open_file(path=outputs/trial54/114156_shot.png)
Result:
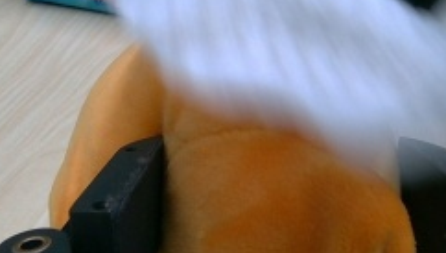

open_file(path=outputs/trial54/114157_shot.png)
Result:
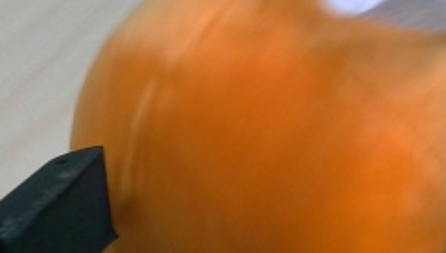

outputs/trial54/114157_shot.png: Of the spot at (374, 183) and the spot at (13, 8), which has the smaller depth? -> the spot at (374, 183)
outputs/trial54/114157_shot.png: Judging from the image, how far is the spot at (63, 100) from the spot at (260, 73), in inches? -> ~5.8 inches
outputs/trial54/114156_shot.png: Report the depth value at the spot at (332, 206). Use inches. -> ~2.9 inches
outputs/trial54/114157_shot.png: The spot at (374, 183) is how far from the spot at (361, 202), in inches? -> ~0.2 inches
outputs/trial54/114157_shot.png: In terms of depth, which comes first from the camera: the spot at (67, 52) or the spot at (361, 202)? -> the spot at (361, 202)
